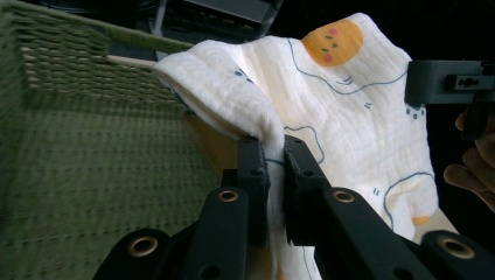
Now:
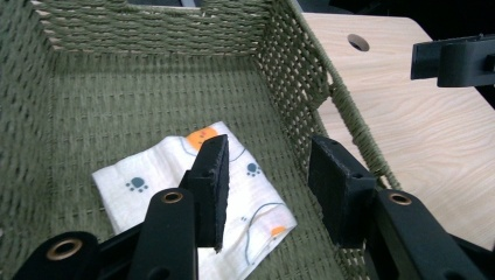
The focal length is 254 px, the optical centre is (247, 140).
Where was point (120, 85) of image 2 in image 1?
[89, 124]
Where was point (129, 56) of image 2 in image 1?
[101, 99]
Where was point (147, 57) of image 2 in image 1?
[118, 102]
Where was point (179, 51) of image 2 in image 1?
[147, 100]
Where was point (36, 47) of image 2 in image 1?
[16, 84]
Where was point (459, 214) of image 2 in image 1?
hidden
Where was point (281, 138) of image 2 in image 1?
hidden
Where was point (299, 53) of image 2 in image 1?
hidden
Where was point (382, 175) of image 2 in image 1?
hidden
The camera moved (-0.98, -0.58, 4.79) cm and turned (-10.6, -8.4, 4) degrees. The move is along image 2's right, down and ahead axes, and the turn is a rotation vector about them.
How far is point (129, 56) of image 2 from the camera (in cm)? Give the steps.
In image 1: (101, 99)
Lens distortion: small
With the camera's turn undone = (101, 99) rotated by (10.6, 8.4, -4) degrees = (138, 62)
Shift in x = 138 - 129 = 9 px, too small to triangulate
Estimated depth ≈ 31.4 cm
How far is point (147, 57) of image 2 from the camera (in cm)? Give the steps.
In image 1: (118, 102)
Lens distortion: small
With the camera's turn undone = (118, 102) rotated by (10.6, 8.4, -4) degrees = (154, 64)
Shift in x = 154 - 147 = 7 px, too small to triangulate
Estimated depth ≈ 32.2 cm
